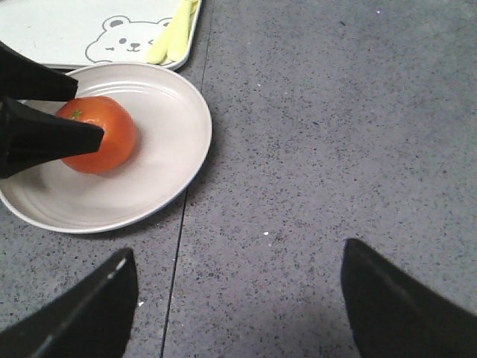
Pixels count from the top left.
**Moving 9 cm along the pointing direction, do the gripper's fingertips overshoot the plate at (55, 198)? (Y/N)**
N

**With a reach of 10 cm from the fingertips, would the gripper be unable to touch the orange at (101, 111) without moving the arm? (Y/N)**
Y

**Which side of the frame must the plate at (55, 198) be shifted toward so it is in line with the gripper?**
right

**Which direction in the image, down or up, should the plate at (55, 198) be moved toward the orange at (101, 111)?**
up

